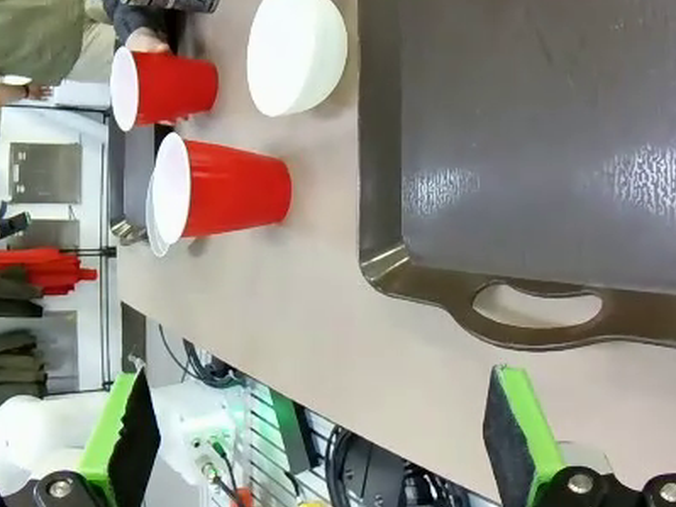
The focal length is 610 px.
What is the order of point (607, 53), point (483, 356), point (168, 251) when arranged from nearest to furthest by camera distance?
point (607, 53) < point (483, 356) < point (168, 251)

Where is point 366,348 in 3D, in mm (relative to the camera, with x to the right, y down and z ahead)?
(23, 74, 475)

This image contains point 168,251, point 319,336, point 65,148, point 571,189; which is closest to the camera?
point 571,189

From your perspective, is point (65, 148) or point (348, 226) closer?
point (348, 226)

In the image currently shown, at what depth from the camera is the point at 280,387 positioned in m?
0.59

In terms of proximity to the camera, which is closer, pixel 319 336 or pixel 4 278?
pixel 319 336

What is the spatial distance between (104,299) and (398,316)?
4286 millimetres

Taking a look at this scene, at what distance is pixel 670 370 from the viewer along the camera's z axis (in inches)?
10.59

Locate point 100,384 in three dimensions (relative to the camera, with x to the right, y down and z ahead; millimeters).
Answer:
(-1793, 1018, 4400)

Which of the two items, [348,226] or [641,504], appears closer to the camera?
[641,504]

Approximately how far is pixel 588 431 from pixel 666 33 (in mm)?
209

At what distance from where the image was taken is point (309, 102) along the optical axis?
0.48m

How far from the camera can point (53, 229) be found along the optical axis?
404.1 cm

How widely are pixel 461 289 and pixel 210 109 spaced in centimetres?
46.7

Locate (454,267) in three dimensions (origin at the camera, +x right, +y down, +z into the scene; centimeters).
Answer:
(7.5, 0.9, 39.1)

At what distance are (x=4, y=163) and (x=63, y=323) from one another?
1267 millimetres

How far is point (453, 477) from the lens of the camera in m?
0.40

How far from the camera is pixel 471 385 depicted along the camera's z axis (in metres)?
0.38

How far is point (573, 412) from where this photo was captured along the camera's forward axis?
1.040 feet

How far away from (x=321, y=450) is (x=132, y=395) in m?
0.74

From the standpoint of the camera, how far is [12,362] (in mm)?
3951

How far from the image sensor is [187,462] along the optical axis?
1.00 m

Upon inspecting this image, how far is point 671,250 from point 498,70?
15.0 centimetres
